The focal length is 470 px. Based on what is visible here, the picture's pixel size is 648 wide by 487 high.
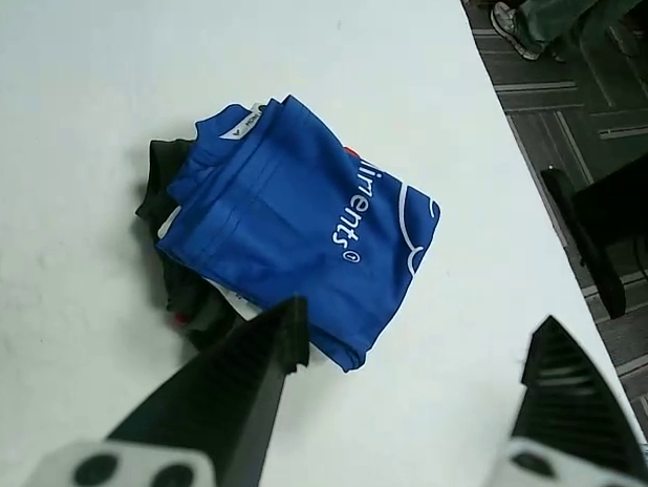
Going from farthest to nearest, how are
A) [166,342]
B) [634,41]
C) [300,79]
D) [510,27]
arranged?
[634,41]
[510,27]
[300,79]
[166,342]

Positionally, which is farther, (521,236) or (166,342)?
(521,236)

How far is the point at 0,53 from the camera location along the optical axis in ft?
1.23

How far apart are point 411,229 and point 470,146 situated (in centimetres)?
19.1

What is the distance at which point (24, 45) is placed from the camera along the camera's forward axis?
1.257ft

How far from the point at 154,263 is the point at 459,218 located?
274mm

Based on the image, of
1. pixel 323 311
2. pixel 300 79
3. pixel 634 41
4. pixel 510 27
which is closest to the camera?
pixel 323 311

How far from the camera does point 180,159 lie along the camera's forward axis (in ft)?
1.13

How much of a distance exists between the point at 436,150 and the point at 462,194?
0.05 meters

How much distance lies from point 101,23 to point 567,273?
485 millimetres

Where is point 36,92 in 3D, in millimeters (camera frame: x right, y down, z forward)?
(-223, -116, 373)

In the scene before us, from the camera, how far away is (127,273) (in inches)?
13.65

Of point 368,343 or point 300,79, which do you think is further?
point 300,79

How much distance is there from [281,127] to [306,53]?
0.17 metres

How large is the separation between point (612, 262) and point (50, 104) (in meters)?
1.61

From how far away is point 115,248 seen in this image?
1.150ft

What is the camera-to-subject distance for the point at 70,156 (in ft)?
1.19

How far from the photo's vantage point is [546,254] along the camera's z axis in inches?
18.28

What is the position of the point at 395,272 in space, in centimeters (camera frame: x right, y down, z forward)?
(5.0, 2.0, 32.9)

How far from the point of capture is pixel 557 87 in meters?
1.63

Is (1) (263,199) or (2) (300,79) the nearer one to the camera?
(1) (263,199)

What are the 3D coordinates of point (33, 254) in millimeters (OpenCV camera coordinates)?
(-201, 8, 334)

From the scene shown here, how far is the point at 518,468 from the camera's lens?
0.240 feet
